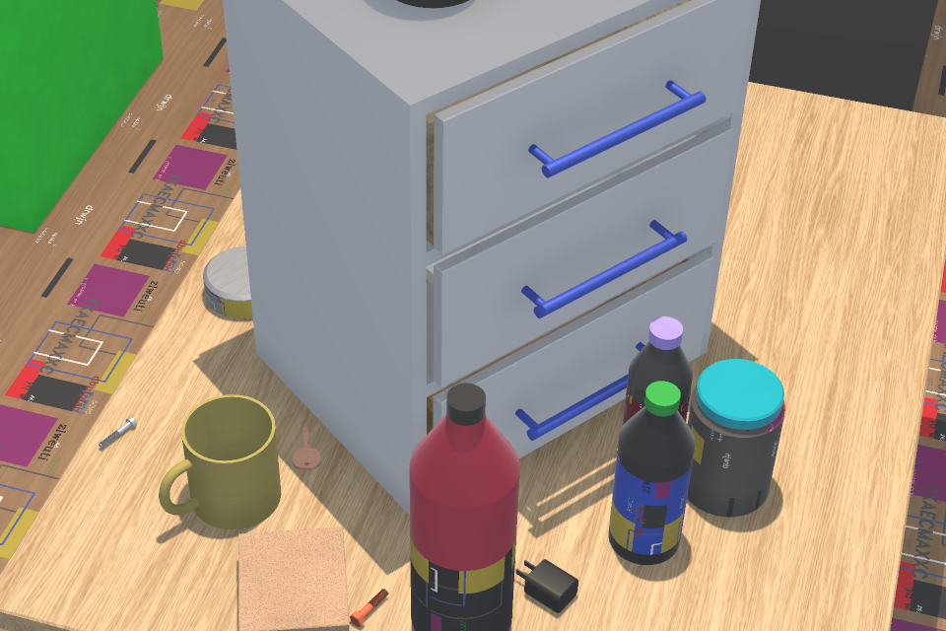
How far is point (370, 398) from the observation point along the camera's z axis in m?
1.614

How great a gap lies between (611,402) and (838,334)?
0.279m

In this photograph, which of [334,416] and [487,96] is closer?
[487,96]

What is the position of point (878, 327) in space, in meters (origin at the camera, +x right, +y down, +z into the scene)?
(0.429, 0.013, 1.851)

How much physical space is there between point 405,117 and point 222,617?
0.510 m

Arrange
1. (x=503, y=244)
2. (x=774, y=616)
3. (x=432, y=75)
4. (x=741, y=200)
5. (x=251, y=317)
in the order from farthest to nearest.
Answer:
(x=741, y=200) → (x=251, y=317) → (x=774, y=616) → (x=503, y=244) → (x=432, y=75)

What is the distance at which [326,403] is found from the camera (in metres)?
1.706

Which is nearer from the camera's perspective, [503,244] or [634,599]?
[503,244]

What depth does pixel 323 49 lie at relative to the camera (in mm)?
1395

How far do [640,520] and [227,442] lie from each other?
1.323 feet

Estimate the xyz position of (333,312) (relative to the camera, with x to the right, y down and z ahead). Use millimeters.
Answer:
(-127, -3, 1599)

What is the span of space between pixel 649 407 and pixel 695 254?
0.914 ft

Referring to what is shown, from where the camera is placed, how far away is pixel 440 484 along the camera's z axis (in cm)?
135.7

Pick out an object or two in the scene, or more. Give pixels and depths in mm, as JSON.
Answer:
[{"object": "bottle", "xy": [651, 479], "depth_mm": 1533}]

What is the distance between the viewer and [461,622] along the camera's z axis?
145.8cm

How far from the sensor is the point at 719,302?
187.6 cm

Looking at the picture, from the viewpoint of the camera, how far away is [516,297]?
1528mm

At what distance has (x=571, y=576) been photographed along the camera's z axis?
1.573 m
